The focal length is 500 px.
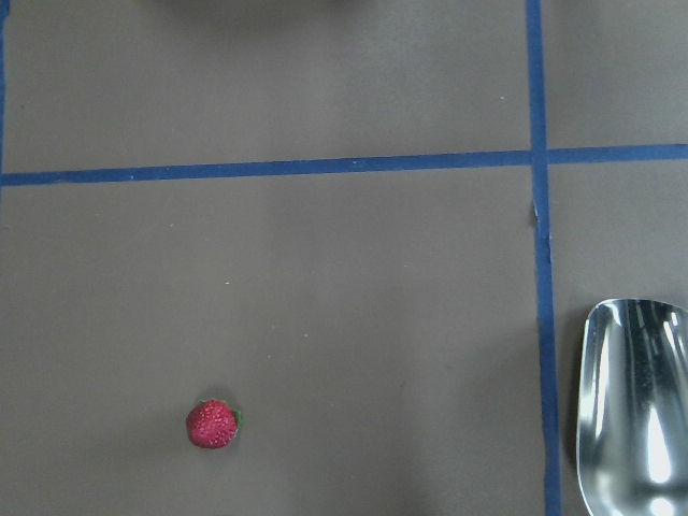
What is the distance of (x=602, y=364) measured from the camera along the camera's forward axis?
30.4cm

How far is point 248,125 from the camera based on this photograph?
1.172 ft

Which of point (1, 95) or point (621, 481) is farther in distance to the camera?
point (1, 95)

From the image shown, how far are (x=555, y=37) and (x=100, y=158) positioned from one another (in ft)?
1.095

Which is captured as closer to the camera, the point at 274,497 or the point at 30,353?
the point at 274,497

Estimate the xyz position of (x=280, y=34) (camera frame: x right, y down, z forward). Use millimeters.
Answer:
(-47, -160, 359)

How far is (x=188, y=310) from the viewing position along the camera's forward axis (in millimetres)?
353

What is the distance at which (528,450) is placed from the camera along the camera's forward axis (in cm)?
31.6

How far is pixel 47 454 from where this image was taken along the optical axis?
359 millimetres

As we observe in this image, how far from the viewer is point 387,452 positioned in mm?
328

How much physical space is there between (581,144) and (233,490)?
329 millimetres

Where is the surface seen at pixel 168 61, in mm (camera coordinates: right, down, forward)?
(-132, -145, 369)

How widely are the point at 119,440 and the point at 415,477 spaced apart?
0.683 ft

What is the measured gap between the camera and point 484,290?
32.7 centimetres

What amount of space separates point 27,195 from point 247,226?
17.5cm

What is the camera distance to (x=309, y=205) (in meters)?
0.347

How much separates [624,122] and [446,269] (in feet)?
0.491

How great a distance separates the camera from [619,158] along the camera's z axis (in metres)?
0.322

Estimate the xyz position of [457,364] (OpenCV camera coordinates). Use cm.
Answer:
(7.3, 7.1, 32.6)

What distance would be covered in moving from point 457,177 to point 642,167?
0.384ft

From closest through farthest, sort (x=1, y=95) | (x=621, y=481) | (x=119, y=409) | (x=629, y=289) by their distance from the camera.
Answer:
(x=621, y=481)
(x=629, y=289)
(x=119, y=409)
(x=1, y=95)

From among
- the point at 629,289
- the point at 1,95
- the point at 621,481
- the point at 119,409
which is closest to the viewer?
the point at 621,481

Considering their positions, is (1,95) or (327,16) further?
(1,95)
